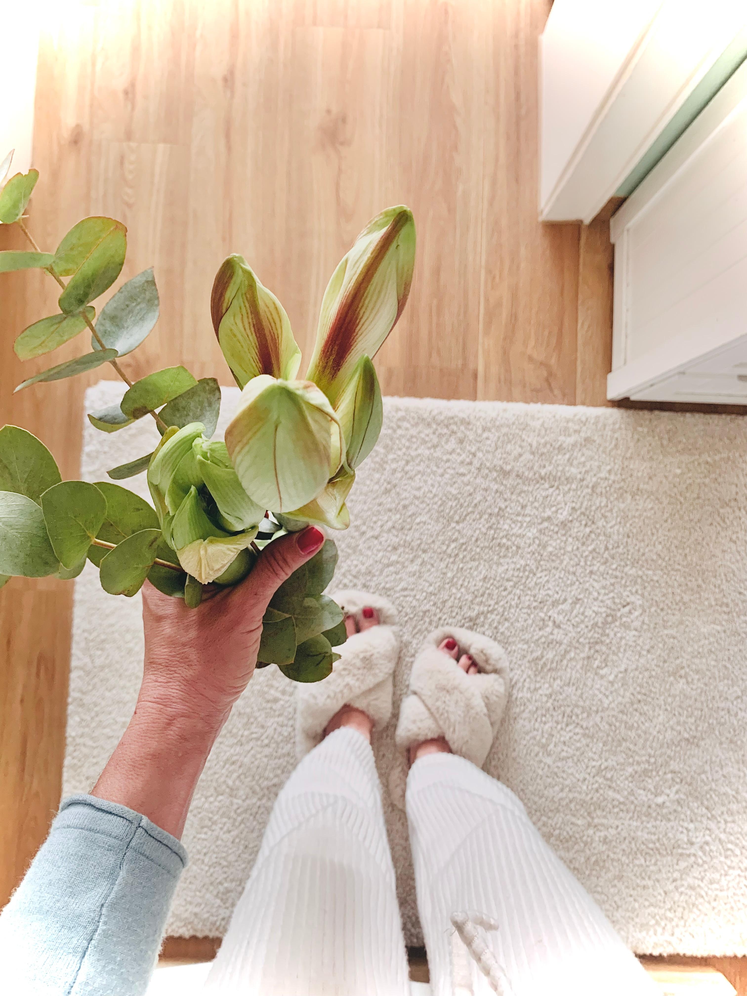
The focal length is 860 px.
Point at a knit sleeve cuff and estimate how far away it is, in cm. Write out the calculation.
Position in the image: (122, 830)
Edge pixels: (62, 803), (186, 858)
Apparent size = sqrt((186 - 62)**2 + (858 - 803)**2) = 136 px
True size ~ 9.3 cm
Distance = focal length * true size / apparent size = 860 * 9.3 / 136 = 58.8 cm
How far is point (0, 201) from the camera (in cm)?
46.0
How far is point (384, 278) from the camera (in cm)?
36.7
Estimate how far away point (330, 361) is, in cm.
38.0
